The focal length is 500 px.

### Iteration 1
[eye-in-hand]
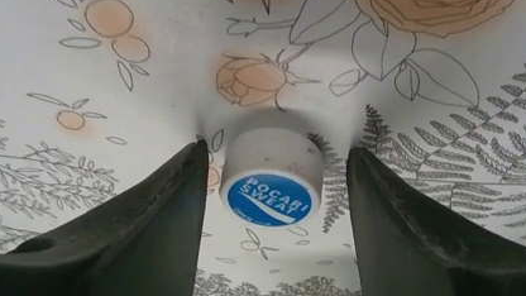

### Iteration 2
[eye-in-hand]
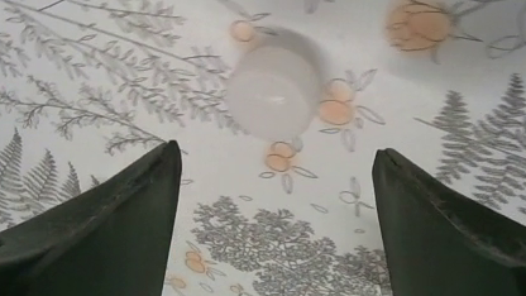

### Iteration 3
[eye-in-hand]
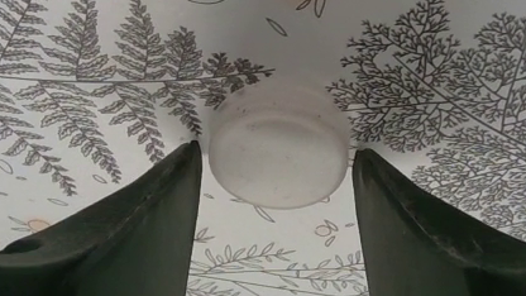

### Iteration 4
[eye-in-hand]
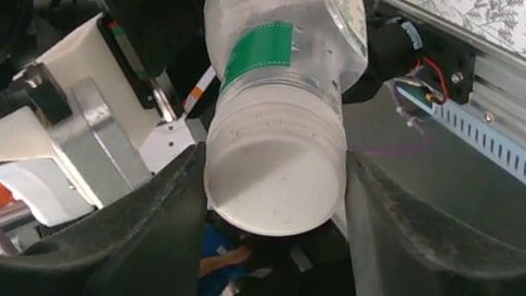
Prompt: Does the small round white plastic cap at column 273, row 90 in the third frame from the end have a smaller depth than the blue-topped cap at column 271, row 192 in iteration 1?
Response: No.

